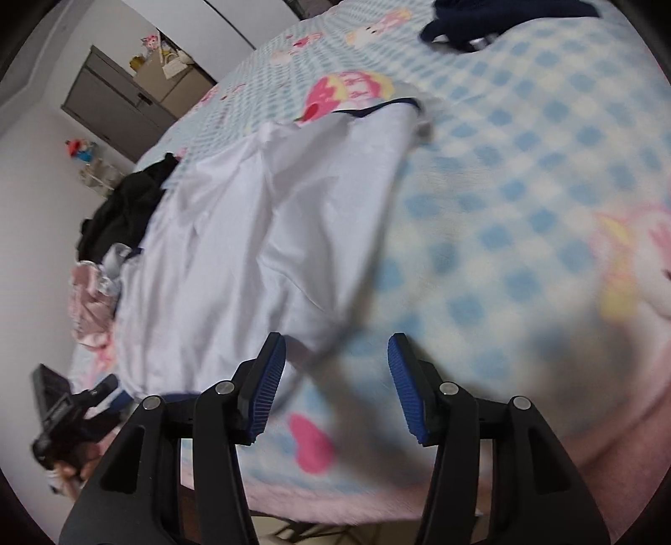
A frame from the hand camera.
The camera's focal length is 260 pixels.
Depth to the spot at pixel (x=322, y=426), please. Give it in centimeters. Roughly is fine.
13 centimeters
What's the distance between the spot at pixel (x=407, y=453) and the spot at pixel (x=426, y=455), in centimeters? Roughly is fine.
1 centimeter
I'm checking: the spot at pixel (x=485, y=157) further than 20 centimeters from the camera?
nope
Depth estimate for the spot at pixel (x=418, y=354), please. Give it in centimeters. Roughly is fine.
12 centimeters
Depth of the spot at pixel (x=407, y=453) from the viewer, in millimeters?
107 millimeters
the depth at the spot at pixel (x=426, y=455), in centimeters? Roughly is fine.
10 centimeters
